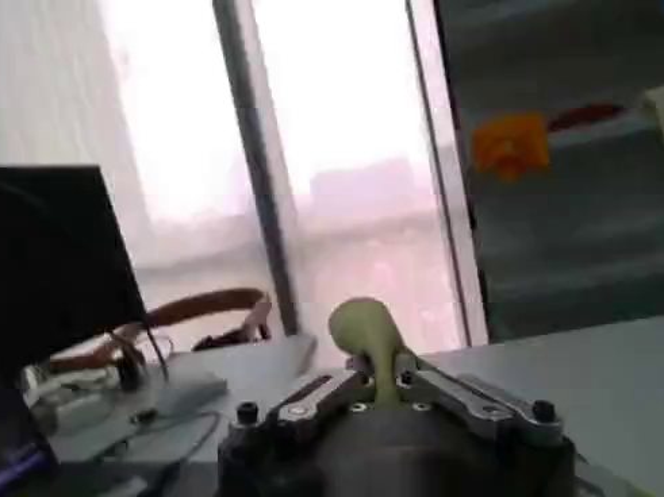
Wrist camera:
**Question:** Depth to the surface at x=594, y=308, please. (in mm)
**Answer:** The camera is 1408 mm from the surface at x=594, y=308.

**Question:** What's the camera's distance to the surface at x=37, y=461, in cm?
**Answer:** It's roughly 50.6 cm from the lens.

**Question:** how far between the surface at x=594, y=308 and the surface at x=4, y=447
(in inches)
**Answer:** roughly 59.7 in

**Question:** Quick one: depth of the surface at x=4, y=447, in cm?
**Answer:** It's roughly 49.2 cm from the lens.

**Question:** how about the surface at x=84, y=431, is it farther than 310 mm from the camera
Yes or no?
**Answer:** Yes.

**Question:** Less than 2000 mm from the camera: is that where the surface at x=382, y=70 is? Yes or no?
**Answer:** Yes.

